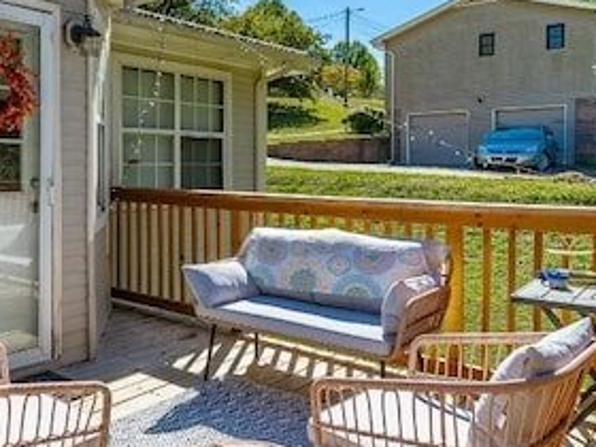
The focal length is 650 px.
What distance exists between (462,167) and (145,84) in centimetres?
1581

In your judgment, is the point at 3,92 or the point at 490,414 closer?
the point at 490,414

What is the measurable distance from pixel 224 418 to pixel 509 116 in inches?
742

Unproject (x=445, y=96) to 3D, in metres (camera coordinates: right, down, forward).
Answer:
(4.61, -4.13, 21.62)

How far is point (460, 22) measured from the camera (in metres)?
21.1

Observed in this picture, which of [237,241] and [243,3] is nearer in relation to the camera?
[237,241]

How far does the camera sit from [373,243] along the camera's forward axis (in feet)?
14.4

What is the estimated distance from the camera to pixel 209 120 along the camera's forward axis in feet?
24.0

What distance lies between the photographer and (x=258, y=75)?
25.9ft

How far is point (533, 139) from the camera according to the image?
18.9 m

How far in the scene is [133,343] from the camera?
199 inches

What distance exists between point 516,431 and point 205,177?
5.67m

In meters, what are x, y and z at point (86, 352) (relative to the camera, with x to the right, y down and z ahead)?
(-1.52, 0.91, 4.57)

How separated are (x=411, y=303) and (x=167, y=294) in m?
2.73

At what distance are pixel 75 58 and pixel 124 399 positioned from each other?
89.2 inches

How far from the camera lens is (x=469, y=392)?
203cm

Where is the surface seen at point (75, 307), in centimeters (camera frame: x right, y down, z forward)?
(-158, 59, 448)

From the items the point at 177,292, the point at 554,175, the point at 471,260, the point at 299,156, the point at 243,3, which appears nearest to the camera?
the point at 177,292

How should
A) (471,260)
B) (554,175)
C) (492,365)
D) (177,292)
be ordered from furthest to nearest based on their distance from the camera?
1. (554,175)
2. (471,260)
3. (177,292)
4. (492,365)

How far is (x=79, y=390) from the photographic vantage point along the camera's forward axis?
7.01 ft

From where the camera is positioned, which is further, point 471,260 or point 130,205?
point 471,260

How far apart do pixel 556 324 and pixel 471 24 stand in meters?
19.3

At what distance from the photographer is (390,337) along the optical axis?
3757 mm
